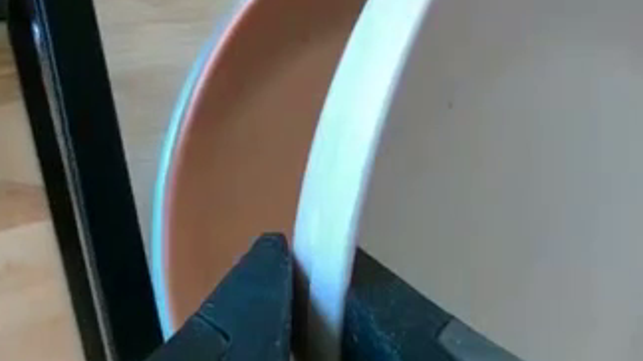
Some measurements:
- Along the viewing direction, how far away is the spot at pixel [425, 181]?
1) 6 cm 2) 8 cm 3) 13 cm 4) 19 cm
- 3
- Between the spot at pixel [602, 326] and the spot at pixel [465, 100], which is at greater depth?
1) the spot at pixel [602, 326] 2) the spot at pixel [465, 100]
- 1
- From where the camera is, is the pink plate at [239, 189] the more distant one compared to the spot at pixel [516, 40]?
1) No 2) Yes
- 2
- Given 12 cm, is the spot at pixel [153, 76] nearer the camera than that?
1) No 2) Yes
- 1
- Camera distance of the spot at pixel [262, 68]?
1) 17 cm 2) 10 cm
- 1
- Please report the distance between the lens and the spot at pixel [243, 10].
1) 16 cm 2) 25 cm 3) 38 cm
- 1
